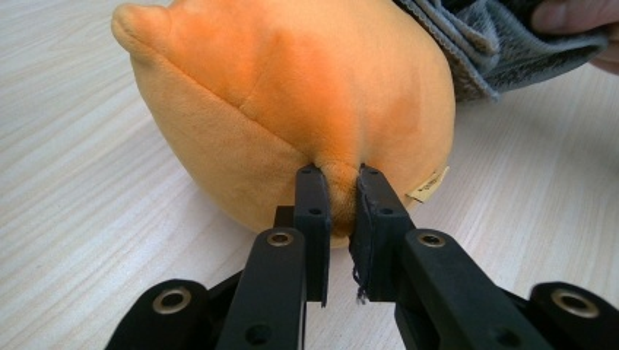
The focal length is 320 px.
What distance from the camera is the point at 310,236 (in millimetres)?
78

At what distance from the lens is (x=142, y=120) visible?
196 mm

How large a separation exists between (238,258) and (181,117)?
0.274ft

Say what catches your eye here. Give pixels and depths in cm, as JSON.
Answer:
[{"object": "plush", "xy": [292, 102], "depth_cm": 10.4}]

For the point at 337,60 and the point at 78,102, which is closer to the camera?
the point at 337,60

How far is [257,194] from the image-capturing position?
11.0cm

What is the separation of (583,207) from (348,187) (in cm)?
19.5

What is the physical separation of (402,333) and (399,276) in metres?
0.014

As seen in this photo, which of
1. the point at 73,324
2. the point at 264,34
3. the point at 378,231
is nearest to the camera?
the point at 378,231

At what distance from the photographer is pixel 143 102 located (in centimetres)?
20.5

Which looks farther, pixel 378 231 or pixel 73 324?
pixel 73 324

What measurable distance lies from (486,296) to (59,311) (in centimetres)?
16.5

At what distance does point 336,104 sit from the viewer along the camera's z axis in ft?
0.299

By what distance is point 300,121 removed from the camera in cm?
9.2

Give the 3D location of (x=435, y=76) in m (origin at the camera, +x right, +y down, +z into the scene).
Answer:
(0.051, -0.040, 0.129)

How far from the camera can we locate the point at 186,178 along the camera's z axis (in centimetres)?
17.7

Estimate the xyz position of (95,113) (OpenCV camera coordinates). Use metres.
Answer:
(-0.133, -0.039, 0.195)

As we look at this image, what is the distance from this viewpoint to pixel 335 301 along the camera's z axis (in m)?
0.151
